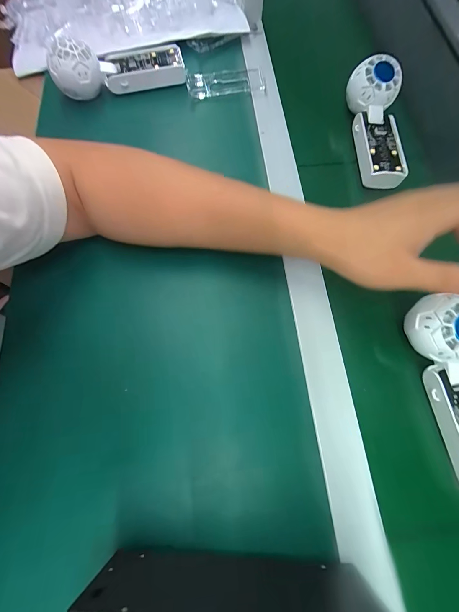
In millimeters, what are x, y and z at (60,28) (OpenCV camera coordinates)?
(-269, -441, 452)

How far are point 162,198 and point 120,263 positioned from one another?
102mm

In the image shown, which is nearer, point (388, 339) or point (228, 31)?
point (388, 339)

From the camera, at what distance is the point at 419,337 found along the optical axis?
0.848 ft

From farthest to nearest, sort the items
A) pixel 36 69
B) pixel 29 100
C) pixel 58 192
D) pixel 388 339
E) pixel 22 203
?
pixel 29 100
pixel 36 69
pixel 388 339
pixel 58 192
pixel 22 203

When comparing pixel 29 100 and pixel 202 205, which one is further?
pixel 29 100

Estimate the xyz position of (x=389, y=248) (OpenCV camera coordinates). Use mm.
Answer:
(125, -45, 223)

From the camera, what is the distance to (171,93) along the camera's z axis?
410 millimetres

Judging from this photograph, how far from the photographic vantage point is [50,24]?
45.7 centimetres

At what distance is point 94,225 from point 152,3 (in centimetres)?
37.4

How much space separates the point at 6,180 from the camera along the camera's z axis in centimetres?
21.3

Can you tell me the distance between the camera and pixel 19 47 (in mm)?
439

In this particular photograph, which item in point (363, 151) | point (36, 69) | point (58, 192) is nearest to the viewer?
point (58, 192)

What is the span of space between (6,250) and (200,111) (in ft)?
1.09

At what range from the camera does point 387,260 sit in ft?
0.73

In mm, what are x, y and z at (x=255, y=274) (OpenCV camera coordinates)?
(31, -38, 338)

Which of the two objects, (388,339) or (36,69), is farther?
(36,69)

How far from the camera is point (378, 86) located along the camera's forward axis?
0.35 metres

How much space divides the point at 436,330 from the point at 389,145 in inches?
9.66

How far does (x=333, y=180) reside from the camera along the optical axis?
40.3 cm

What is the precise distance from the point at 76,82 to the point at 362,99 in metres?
0.37

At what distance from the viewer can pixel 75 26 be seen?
464 mm

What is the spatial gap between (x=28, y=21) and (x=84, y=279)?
1.554ft
